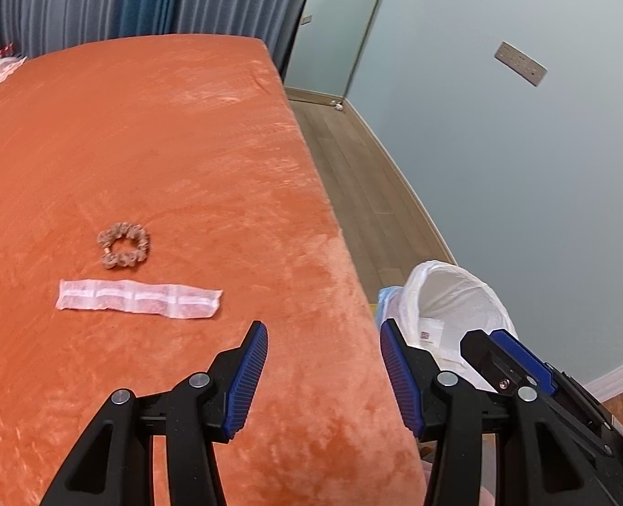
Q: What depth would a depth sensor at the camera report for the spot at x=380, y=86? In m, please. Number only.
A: 1.511
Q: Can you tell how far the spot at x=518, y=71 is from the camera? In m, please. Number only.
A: 0.693
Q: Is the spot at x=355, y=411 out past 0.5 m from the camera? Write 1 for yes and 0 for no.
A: 0
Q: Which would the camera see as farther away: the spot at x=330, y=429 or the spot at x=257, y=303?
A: spot at x=257, y=303
